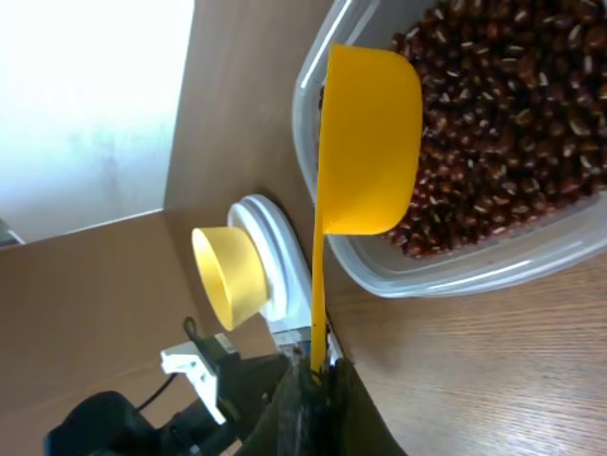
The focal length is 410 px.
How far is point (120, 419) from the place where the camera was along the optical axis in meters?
0.337

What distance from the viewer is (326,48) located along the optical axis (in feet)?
0.578

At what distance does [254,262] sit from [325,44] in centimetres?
28.8

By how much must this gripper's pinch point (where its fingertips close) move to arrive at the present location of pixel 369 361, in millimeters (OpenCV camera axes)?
(55, 87, 277)

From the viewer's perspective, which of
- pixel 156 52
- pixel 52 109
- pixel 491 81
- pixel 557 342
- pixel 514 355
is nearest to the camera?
pixel 491 81

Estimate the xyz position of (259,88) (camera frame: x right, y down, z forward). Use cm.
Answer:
(-4.5, -14.5, 43.0)

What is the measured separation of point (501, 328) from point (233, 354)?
0.233 meters

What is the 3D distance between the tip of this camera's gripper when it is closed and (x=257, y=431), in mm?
35

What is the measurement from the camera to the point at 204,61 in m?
0.563

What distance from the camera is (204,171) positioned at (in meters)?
0.711

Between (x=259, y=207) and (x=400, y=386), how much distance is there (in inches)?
8.98

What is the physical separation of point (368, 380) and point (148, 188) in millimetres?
854

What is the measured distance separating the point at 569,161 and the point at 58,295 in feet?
4.038

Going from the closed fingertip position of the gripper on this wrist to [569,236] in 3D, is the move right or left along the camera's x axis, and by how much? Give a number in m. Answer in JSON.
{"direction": "right", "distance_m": 0.064}

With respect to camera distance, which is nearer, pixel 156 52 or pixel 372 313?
pixel 372 313

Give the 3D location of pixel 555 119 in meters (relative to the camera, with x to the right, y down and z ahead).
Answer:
(0.086, -0.037, 0.135)

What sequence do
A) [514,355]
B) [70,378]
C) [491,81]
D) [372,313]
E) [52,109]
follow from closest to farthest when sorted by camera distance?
[491,81] < [514,355] < [372,313] < [52,109] < [70,378]

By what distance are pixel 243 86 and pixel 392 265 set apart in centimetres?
34.1

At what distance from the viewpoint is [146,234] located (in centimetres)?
122.9

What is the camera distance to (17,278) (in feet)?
3.579

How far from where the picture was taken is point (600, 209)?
0.310 feet

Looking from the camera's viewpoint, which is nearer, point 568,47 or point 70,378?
point 568,47

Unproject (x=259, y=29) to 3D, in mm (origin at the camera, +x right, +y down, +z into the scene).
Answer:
(-41, -190, 395)

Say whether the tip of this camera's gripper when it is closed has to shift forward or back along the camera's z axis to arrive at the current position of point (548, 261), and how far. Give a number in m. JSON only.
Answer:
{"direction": "forward", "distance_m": 0.017}

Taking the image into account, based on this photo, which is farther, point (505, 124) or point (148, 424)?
point (148, 424)

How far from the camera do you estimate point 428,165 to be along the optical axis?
184mm

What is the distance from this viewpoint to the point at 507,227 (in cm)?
15.3
